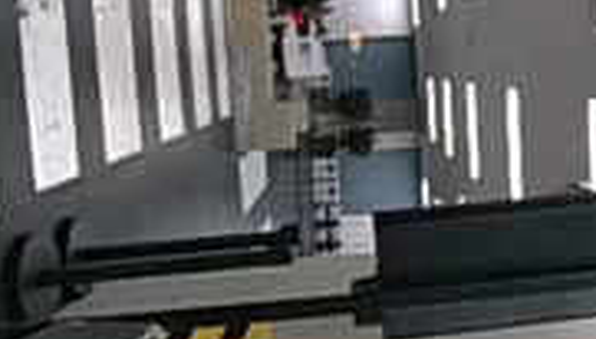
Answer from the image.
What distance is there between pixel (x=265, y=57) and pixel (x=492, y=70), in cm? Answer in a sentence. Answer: The distance from pixel (x=265, y=57) to pixel (x=492, y=70) is 224 cm.
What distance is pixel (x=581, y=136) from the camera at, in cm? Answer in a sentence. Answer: Pixel (x=581, y=136) lies at roughly 448 cm from the camera.
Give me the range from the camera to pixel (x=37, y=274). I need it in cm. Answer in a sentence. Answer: The depth of pixel (x=37, y=274) is 252 cm.
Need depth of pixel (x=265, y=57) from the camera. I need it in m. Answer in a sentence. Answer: The estimated depth of pixel (x=265, y=57) from the camera is 6.76 m.
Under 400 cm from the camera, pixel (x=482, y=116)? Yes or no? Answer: no
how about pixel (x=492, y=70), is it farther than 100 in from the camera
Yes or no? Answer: yes
